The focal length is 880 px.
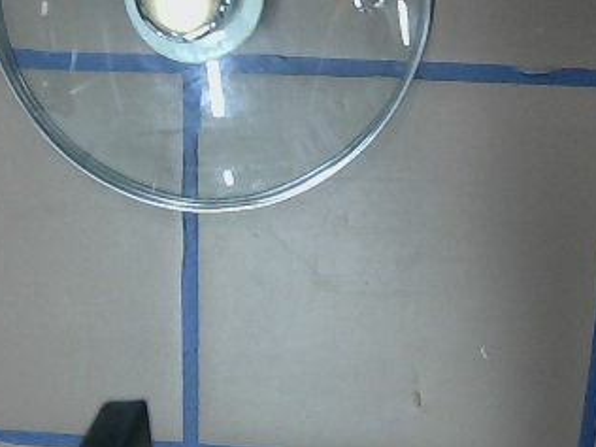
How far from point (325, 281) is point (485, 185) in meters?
0.108

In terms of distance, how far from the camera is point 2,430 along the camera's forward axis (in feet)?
1.870

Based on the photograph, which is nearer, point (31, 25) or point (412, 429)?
point (31, 25)

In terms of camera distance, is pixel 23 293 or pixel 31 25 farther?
pixel 23 293

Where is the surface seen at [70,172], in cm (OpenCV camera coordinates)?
(-13.1, -2.9, 51.7)

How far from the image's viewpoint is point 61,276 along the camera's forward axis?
1.756ft

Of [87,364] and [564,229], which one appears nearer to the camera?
[564,229]

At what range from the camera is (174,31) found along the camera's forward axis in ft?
1.366

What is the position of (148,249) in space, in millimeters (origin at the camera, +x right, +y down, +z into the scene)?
(-88, 15, 524)

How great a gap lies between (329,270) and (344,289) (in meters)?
0.014

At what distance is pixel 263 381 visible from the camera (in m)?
0.539

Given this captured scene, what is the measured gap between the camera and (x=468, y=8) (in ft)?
1.520

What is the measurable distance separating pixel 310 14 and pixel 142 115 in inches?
4.37

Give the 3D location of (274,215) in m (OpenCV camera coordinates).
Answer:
(-0.013, -0.004, 0.509)

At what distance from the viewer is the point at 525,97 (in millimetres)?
472

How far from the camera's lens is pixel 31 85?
0.503 metres

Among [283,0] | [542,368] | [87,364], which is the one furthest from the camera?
[87,364]

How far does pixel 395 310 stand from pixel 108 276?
0.171 metres

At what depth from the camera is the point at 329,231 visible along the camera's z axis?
50.8 centimetres

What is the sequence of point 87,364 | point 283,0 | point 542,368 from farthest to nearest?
point 87,364 > point 542,368 > point 283,0

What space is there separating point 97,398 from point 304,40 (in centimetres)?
25.6

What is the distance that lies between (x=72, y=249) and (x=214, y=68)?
0.455 ft

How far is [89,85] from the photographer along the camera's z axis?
50.0 cm
